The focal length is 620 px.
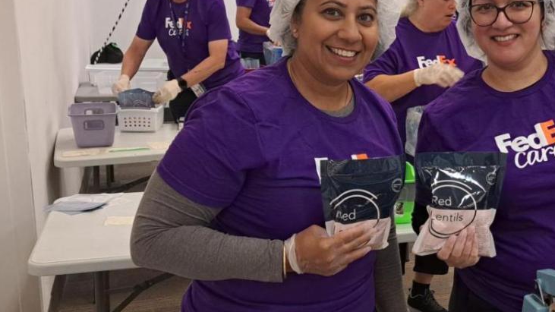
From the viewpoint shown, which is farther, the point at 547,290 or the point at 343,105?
the point at 343,105

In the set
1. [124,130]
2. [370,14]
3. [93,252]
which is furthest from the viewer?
[124,130]

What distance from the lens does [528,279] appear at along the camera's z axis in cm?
125

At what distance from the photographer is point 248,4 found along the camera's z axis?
16.4 feet

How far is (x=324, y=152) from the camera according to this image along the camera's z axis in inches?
44.0

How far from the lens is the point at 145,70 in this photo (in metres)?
4.75

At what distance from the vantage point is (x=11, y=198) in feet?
8.08

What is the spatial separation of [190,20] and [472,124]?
2.45 meters

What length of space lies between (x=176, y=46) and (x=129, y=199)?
1.41 m

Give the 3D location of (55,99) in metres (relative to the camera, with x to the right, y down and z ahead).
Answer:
(-1.22, -0.31, 3.58)

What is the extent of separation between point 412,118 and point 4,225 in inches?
64.0

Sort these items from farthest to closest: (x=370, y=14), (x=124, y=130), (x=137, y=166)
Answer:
(x=137, y=166), (x=124, y=130), (x=370, y=14)

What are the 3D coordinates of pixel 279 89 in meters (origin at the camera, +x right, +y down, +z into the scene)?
(0.01, -0.12, 1.15)

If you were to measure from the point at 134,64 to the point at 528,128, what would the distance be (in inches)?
115

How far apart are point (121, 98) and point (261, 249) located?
2.59 metres

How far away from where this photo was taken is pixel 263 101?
3.67 ft

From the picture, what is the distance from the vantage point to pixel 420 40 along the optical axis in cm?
250

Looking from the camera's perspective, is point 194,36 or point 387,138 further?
point 194,36

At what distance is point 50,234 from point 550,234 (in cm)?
153

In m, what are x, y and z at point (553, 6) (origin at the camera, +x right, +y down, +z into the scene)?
(0.64, -0.35, 1.38)

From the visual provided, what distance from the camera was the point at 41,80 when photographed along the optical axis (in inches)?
121

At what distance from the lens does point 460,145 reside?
51.4 inches

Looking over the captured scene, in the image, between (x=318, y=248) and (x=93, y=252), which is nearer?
(x=318, y=248)
